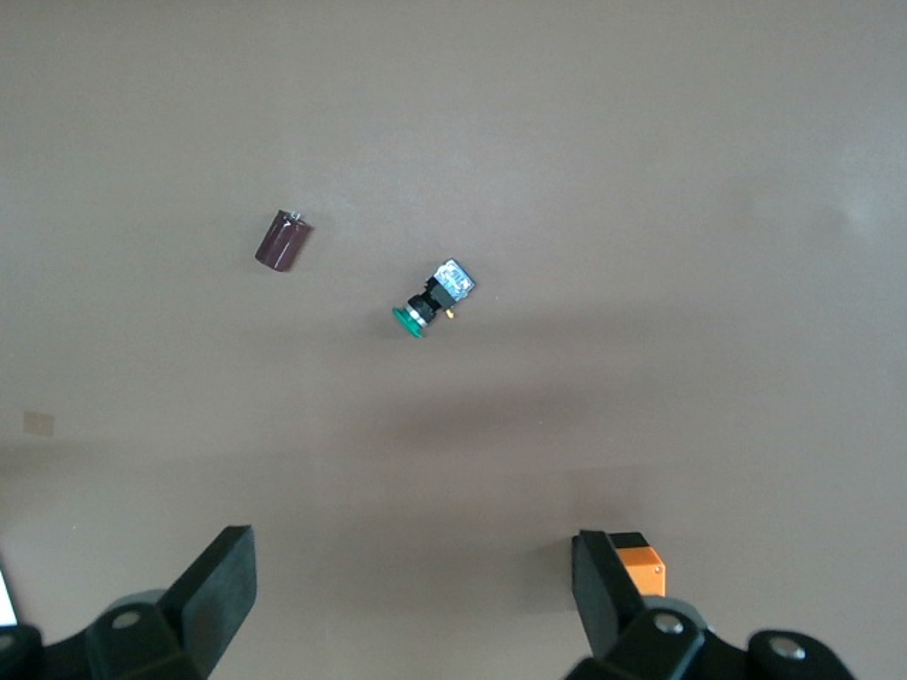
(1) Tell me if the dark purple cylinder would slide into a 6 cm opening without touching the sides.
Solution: Yep.
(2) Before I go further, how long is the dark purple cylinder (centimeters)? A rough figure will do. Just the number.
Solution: 5
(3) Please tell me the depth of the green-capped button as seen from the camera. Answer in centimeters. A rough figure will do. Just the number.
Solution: 52
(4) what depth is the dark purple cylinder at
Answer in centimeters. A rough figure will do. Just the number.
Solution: 51
